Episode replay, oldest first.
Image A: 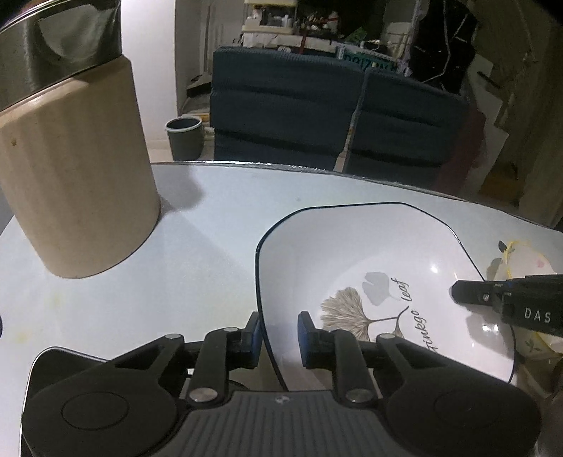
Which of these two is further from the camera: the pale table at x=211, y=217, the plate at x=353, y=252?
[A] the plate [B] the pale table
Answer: B
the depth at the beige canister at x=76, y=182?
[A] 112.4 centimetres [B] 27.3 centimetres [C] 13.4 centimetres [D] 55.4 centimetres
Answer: C
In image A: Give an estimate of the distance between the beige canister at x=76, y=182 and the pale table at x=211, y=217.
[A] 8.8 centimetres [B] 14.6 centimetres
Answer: B
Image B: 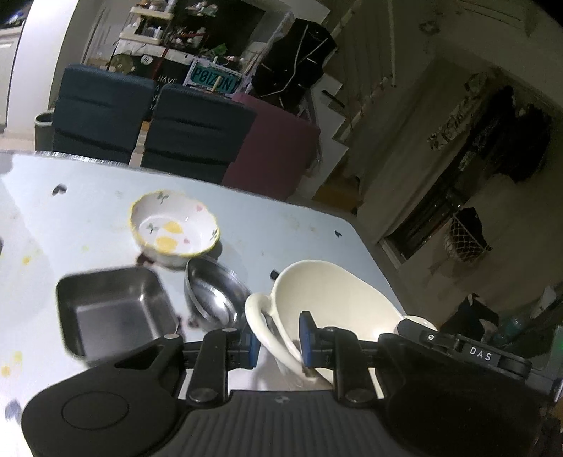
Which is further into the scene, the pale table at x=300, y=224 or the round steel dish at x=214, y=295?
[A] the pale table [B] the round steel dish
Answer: A
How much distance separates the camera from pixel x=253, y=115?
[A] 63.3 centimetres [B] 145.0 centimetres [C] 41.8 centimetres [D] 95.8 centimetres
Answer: D
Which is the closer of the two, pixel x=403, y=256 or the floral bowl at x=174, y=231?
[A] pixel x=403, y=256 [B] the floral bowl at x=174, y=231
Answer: B
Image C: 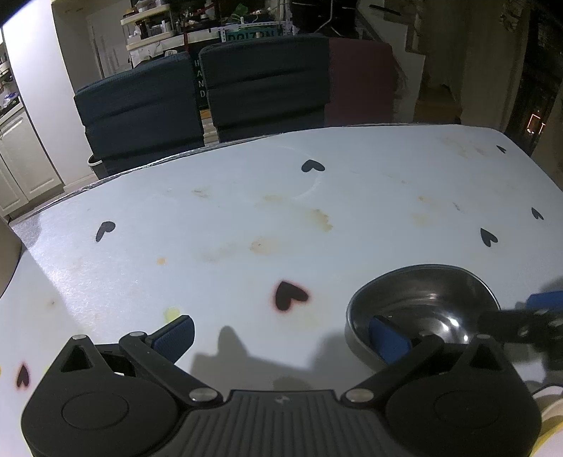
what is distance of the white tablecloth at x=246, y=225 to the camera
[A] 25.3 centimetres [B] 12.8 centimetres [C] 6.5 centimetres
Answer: A
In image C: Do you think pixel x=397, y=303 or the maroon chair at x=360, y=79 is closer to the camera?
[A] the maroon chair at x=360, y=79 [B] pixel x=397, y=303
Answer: B
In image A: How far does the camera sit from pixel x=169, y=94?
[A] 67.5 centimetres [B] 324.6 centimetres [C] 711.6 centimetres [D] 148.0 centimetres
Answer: D
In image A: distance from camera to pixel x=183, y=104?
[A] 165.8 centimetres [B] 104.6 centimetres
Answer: A
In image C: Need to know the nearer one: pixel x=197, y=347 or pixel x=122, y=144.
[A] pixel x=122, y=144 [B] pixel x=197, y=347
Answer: B
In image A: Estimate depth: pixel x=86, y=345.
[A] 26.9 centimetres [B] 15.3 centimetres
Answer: B
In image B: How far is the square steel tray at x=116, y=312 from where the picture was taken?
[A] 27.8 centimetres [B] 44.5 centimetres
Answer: A
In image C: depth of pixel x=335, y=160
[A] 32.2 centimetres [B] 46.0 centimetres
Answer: A
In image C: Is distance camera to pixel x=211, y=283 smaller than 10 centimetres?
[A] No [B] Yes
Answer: A
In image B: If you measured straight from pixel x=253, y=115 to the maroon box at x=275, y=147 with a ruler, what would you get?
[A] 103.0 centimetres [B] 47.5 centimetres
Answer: A
